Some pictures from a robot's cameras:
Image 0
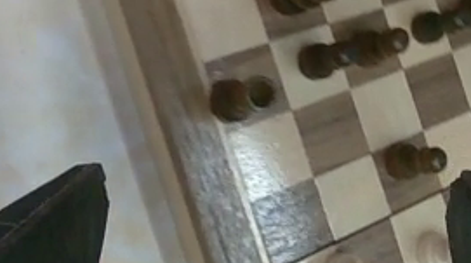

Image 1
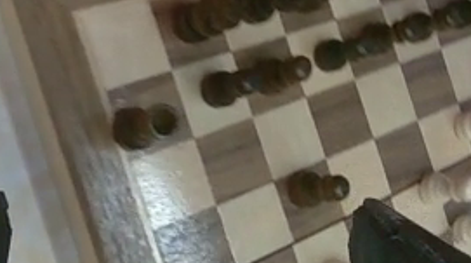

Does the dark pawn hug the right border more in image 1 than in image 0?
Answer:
no
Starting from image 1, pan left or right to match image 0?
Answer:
left
